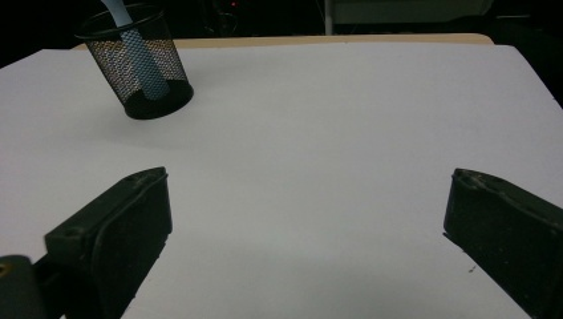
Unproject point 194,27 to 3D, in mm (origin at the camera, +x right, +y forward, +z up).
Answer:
(-453, 1507, 689)

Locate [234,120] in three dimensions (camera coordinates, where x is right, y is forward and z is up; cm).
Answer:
(-4.8, 30.0, 4.0)

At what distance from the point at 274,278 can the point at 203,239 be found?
5.7cm

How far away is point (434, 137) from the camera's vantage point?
244 millimetres

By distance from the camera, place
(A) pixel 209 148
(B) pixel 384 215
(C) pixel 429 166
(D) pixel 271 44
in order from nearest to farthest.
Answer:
(B) pixel 384 215 < (C) pixel 429 166 < (A) pixel 209 148 < (D) pixel 271 44

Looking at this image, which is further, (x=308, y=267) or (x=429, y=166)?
(x=429, y=166)

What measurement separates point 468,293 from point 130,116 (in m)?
0.346

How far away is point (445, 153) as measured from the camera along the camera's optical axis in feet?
0.752

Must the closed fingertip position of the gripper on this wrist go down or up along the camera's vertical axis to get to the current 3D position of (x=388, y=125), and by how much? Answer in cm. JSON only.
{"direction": "up", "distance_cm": 3.7}

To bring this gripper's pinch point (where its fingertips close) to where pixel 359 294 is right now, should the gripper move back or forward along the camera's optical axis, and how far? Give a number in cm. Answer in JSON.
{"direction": "forward", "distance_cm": 4.7}

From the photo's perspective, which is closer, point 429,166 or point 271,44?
point 429,166

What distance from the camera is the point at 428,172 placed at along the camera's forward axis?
0.217 metres

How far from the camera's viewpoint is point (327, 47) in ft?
1.329

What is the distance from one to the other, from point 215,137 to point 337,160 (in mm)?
121

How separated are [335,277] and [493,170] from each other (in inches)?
5.69

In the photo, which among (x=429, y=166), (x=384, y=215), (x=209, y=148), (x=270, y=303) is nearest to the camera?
(x=270, y=303)

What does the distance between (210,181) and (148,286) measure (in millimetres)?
89

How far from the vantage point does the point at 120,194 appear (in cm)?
6.5

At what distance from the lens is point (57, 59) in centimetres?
51.9

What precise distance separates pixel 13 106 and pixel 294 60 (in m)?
0.389

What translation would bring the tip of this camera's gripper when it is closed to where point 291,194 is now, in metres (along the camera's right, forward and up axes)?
(-0.001, 0.105, -0.020)

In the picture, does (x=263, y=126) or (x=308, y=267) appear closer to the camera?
(x=308, y=267)

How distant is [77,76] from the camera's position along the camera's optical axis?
0.449 meters

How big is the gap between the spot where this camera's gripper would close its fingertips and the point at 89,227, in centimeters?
7.5

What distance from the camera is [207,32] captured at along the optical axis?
5.653 ft

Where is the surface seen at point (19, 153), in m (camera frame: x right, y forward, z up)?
(-0.280, 0.307, 0.006)

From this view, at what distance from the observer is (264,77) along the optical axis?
363mm
